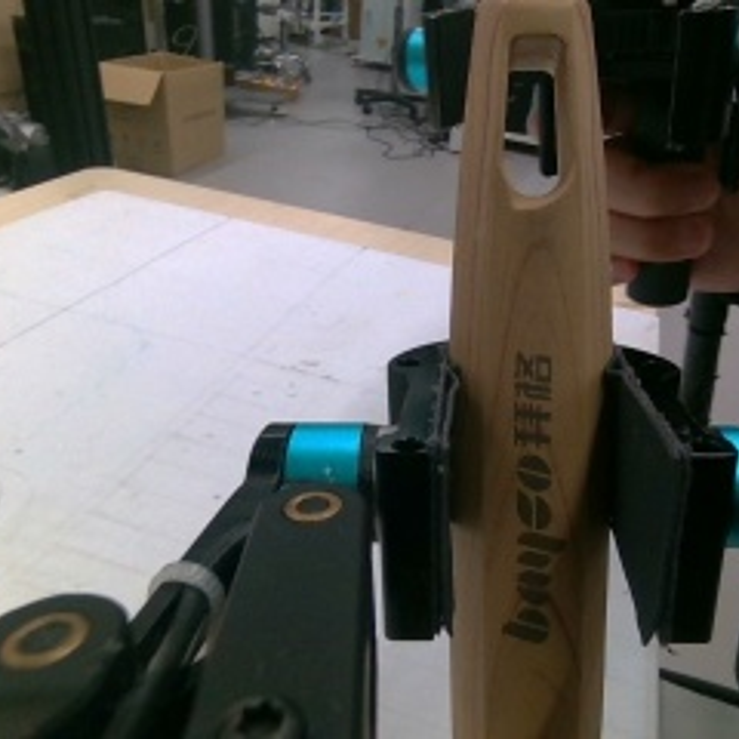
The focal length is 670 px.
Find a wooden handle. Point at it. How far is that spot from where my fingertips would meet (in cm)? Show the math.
Where the fingertips would meet: at (519, 413), depth ≈ 11.4 cm
Wooden handle: at (528, 383), depth ≈ 8.3 cm
Forward = object depth − fingertip depth = 8.3 − 11.4 = -3.1 cm
Right of the fingertips ≈ -0.1 cm
Down from the fingertips ≈ -0.6 cm
Distance = √(forward² + right² + down²) = √((-3.1)² + (-0.1)² + (-0.6)²) = 3.2 cm
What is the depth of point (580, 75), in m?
0.080
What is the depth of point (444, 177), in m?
2.864
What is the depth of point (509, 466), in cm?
8.5
